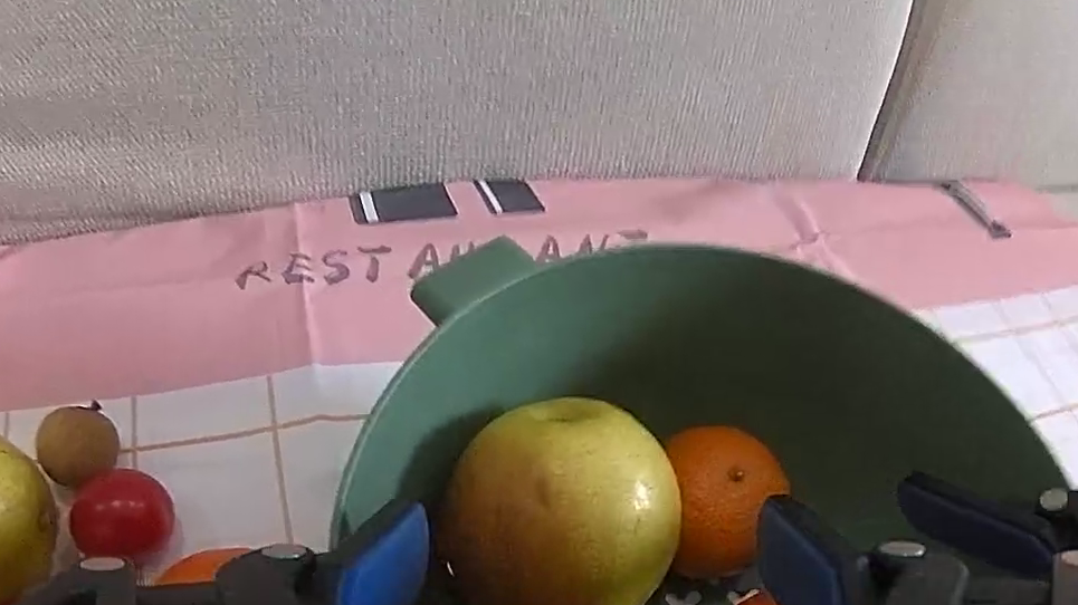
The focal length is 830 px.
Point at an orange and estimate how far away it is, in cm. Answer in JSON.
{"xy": [726, 469], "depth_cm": 23.5}
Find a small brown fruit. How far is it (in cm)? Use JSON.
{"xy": [74, 444], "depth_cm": 21.0}
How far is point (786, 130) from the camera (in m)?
0.428
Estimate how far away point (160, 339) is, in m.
0.264
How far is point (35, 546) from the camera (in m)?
0.180
